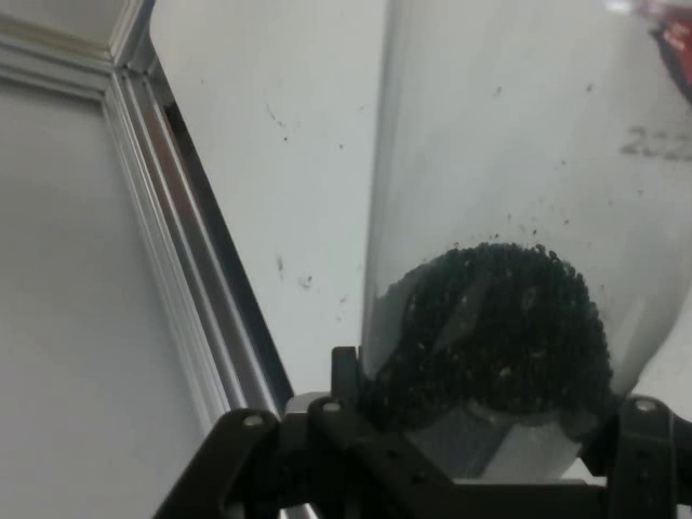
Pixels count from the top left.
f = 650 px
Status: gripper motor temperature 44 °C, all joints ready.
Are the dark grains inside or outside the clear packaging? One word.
Inside

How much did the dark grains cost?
I can't tell the price of the grains from the photo.

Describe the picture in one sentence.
A black gripper holds a clear plastic bag or container with small dark grains inside, in front of a white surface beside a metal-framed panel.

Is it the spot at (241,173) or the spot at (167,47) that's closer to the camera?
the spot at (241,173)

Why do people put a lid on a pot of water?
A lid keeps heat in so the water boils faster.

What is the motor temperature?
The gripper motor temperature is 44 °C.

